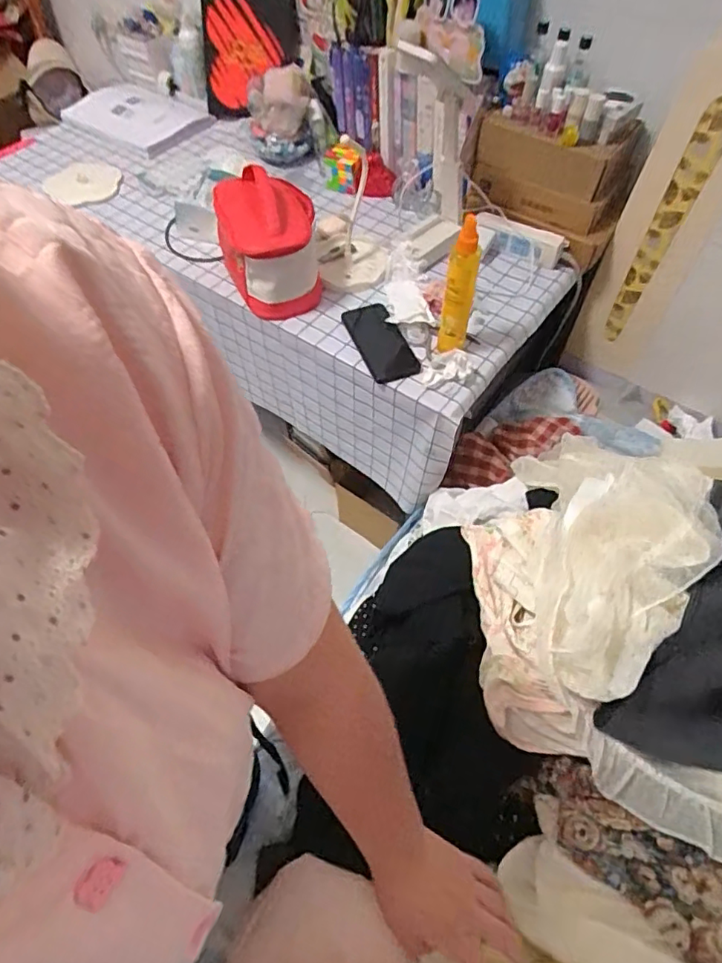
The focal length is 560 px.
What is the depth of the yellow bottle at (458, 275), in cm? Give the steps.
Edge pixels: (472, 213), (448, 351)
Actual size across the line of sight ≈ 19.9 cm
Size in pixels = sqrt((472 - 448)^2 + (351 - 213)^2) = 140 px
Distance from the camera = focal length * actual size / size in pixels = 560 * 19.9 / 140 = 79.6 cm
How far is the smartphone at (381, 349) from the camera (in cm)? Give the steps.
Edge pixels: (361, 307), (401, 379)
Actual size across the line of sight ≈ 13.4 cm
Size in pixels = sqrt((401 - 361)^2 + (379 - 307)^2) = 82 px
Distance from the camera = focal length * actual size / size in pixels = 560 * 13.4 / 82 = 91.5 cm
